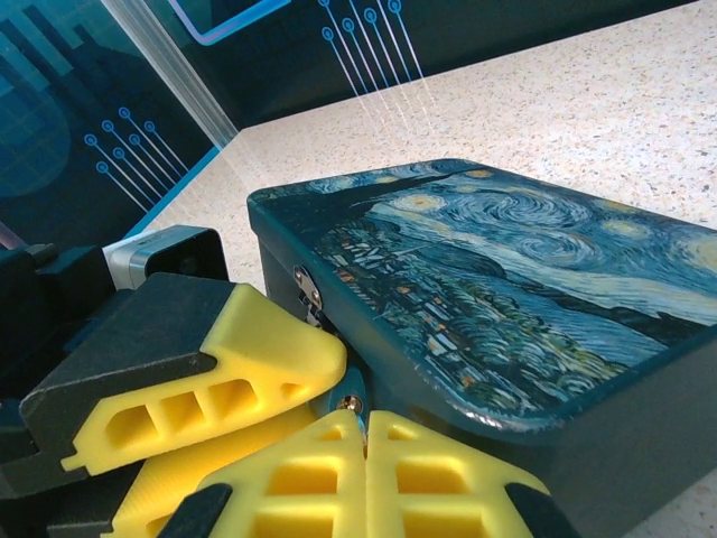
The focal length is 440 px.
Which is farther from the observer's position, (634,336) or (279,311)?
(279,311)

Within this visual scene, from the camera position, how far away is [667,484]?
0.12m

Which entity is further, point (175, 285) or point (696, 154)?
point (696, 154)

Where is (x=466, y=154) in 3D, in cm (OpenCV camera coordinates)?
(9.2, -10.4, 38.0)

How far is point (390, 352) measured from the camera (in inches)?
4.23

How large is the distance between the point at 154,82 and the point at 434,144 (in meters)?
0.57

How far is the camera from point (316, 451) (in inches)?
2.91

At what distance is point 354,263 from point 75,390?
0.08 metres

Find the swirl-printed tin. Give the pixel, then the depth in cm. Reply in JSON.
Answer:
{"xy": [504, 281], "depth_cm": 12.7}

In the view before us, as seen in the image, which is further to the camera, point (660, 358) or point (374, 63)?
point (374, 63)

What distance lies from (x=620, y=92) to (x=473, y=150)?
0.12 meters

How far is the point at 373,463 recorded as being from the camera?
0.07m

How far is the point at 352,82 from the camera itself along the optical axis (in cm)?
63.0

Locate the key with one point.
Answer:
(351,402)

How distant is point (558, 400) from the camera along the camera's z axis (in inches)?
3.40

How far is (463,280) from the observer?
5.09 inches

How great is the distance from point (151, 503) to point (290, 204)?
0.12 metres

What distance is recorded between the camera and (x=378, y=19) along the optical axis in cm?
54.3

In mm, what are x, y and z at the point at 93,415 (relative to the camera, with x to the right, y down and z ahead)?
(-58, 31, 94)
